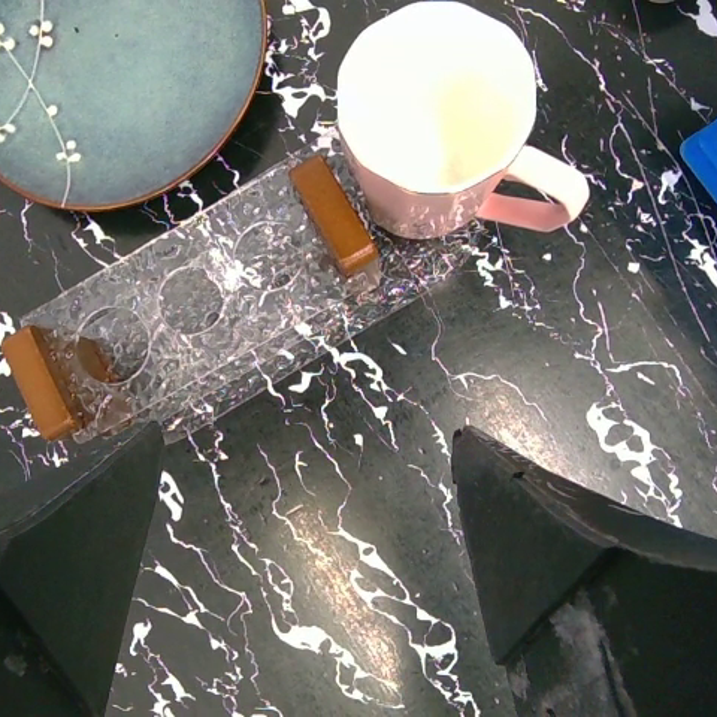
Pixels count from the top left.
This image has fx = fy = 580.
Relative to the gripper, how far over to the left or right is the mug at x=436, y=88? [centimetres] 5.5 to the right
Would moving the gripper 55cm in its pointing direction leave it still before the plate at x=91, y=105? no
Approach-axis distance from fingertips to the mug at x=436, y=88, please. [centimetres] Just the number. 17.1
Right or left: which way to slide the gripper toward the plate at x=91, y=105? left
